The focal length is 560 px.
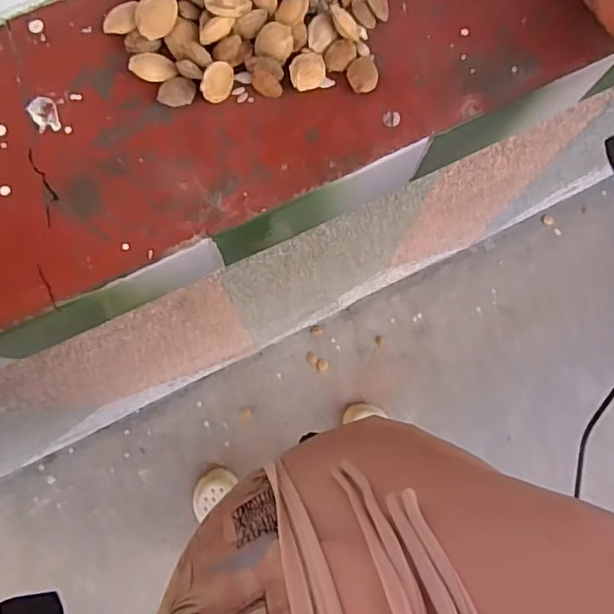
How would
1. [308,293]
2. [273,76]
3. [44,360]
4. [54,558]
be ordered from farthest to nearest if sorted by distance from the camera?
1. [54,558]
2. [308,293]
3. [44,360]
4. [273,76]

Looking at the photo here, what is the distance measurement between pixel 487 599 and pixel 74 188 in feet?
0.976

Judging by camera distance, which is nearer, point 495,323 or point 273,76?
point 273,76

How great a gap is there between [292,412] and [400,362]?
27.0 centimetres

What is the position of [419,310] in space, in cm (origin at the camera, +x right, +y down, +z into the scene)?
(26.1, 1.0, 128.7)

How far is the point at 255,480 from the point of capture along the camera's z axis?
0.352m

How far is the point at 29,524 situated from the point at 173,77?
3.806 feet

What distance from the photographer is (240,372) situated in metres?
1.247

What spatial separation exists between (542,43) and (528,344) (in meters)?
1.029

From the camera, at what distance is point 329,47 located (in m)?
0.346

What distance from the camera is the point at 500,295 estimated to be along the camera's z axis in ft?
4.245

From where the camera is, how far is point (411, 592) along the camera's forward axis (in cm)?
19.4

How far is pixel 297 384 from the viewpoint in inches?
49.88

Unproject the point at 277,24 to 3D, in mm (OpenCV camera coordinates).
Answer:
(-16, -164, 328)

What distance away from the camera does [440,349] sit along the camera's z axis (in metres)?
1.272

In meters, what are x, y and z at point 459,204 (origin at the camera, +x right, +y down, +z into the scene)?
(0.237, -0.159, 0.866)

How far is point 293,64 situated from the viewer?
34.1 centimetres

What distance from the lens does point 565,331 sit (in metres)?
1.303

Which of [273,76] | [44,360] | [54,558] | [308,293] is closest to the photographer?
[273,76]

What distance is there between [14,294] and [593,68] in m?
0.392

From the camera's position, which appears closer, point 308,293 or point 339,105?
point 339,105

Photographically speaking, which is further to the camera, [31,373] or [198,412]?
[198,412]

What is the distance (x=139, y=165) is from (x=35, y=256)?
0.257ft
